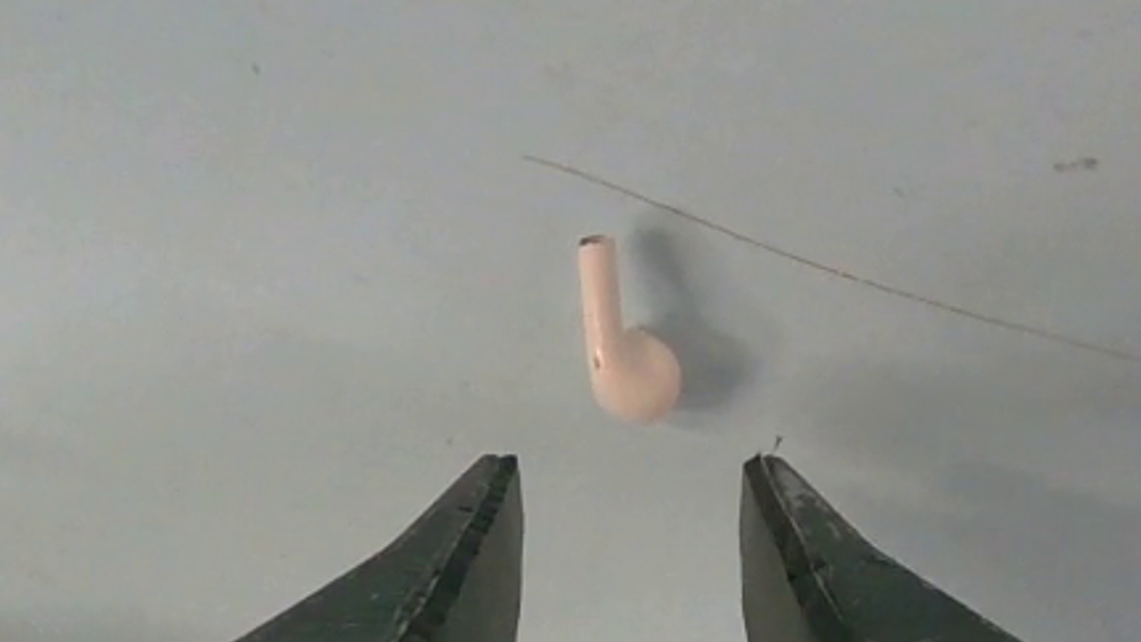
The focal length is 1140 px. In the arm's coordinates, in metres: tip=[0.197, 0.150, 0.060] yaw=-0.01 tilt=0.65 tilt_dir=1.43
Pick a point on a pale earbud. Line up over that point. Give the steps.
Pale earbud: at (635, 363)
Spot straight below the gripper: (604, 385)
Gap right in the picture ≈ 0.005 m
Gap up in the picture ≈ 0.004 m
Picture right, in the arm's axes = (cos(yaw), sin(yaw)) = (cos(-0.01), sin(-0.01)) = (1.000, -0.010)
Picture up, in the arm's axes = (-sin(yaw), cos(yaw)) = (0.010, 1.000)
Move = gap right × picture right + gap up × picture up = 0.005 × (1.000, -0.010) + 0.004 × (0.010, 1.000) = (0.005, 0.004) m
Goal = tip + move = (0.197, 0.150) + (0.005, 0.004) = (0.202, 0.154) m
Distance to move = √(0.005² + 0.004²) = 0.006 m
Already lined up (within 0.02 m)? 0.006 < 0.02, so yes
